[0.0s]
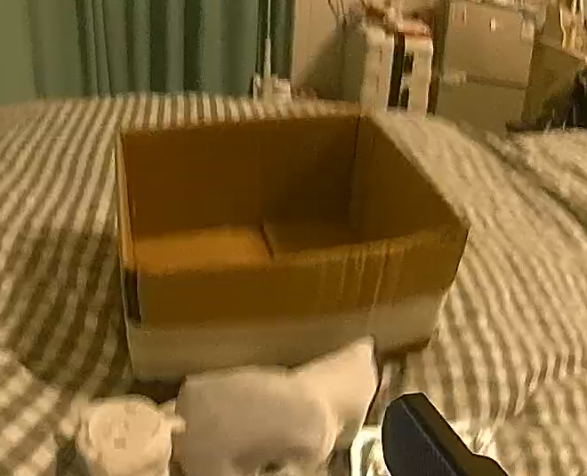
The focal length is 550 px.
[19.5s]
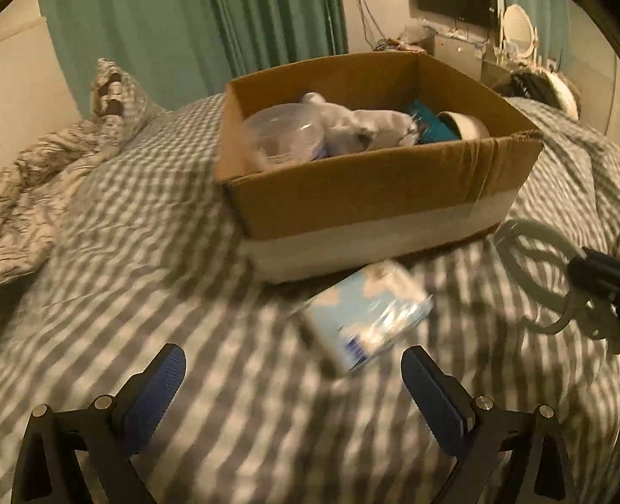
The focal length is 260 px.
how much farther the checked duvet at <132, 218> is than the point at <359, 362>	0.3 ft
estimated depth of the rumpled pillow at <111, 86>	1.0 ft
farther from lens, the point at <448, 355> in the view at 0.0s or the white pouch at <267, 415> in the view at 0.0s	The point at <448, 355> in the view at 0.0s
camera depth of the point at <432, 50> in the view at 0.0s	6.3 ft
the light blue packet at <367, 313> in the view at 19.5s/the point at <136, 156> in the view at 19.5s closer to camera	The light blue packet at <367, 313> in the view at 19.5s
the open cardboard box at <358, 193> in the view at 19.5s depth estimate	0.4 ft
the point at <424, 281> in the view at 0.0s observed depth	1.1 ft
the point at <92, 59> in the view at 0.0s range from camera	7.3 ft
